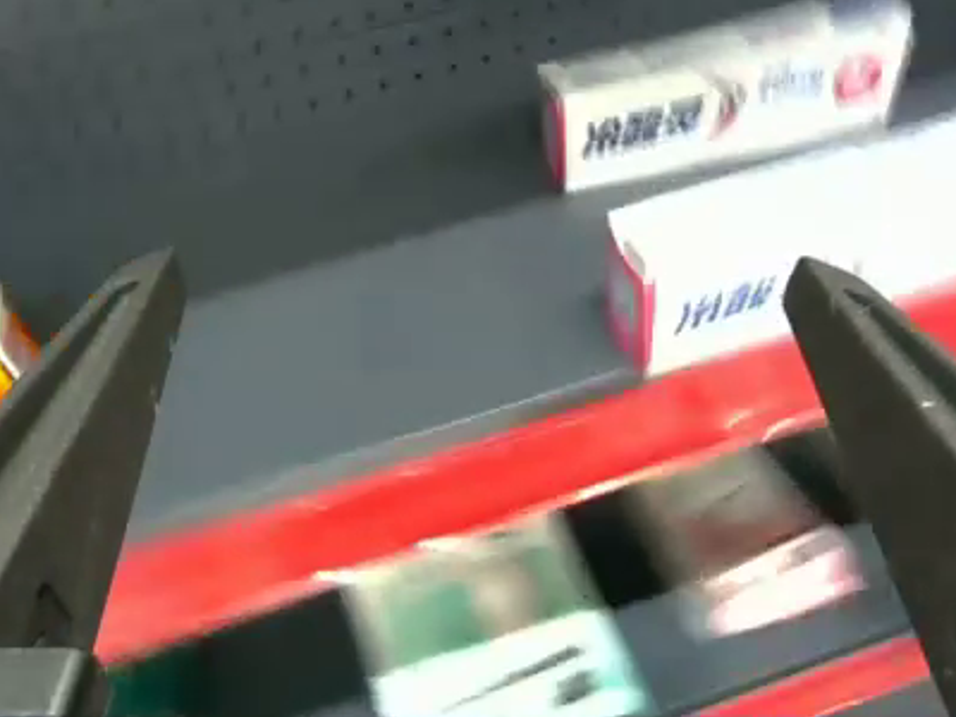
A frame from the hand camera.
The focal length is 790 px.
Side to side, the width of the toothpaste box at pixel <727, 92> is about 7 cm.
The span of the toothpaste box at pixel <727, 92> along its longest direction is 20 cm.
In this image, the depth of the white box at pixel <923, 204> is roughly 29 cm.
